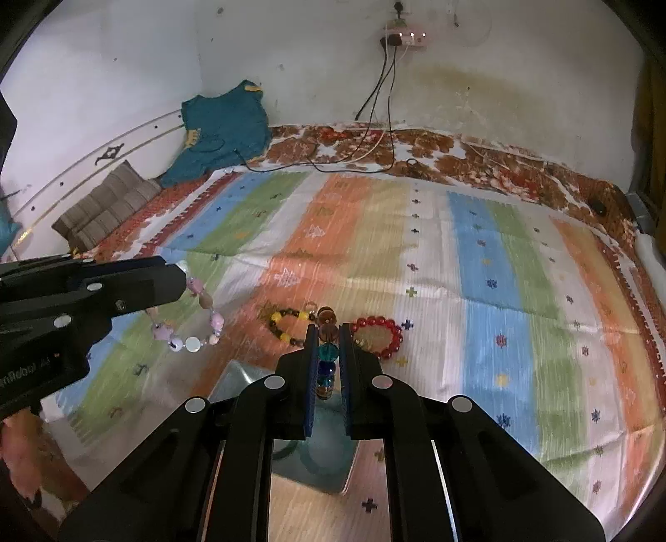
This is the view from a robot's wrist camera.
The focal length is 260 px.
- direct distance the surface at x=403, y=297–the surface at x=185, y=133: 1.181 metres
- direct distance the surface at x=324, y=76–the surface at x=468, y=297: 0.962 metres
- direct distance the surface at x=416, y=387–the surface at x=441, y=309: 0.122 metres
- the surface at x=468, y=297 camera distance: 0.350 metres
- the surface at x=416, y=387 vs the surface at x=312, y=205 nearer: the surface at x=416, y=387
